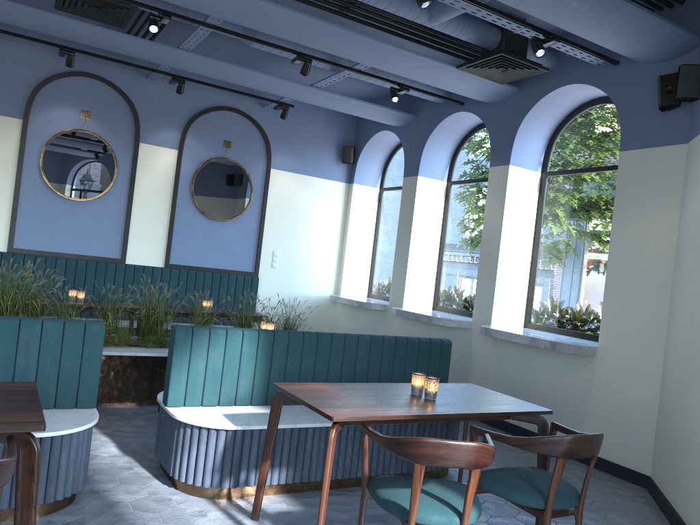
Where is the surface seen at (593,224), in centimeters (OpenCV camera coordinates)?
(238, -37, 594)

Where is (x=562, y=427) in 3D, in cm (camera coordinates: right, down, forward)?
(114, 89, 326)

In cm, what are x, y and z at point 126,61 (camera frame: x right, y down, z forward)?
(-258, -231, 697)

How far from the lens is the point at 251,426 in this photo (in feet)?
11.6

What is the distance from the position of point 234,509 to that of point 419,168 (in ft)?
17.1

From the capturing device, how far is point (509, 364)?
6019 millimetres

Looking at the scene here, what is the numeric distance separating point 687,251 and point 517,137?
2381 millimetres

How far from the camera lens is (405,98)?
8115 mm

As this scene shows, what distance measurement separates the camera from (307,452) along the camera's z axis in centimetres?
375

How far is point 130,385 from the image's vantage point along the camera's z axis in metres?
5.31

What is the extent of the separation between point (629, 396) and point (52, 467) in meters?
4.17

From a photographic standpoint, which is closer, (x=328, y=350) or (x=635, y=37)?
(x=328, y=350)

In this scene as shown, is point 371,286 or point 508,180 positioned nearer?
point 508,180

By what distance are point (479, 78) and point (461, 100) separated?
3.48ft

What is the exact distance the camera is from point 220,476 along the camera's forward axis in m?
3.50

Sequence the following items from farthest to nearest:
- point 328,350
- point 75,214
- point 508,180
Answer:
point 75,214
point 508,180
point 328,350

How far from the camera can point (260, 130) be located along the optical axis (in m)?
8.38

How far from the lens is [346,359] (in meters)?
4.33

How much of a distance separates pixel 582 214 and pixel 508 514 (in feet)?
10.9

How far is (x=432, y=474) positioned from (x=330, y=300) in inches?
180

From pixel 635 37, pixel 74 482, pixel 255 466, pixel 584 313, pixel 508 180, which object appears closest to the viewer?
pixel 74 482

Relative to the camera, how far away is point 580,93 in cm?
595
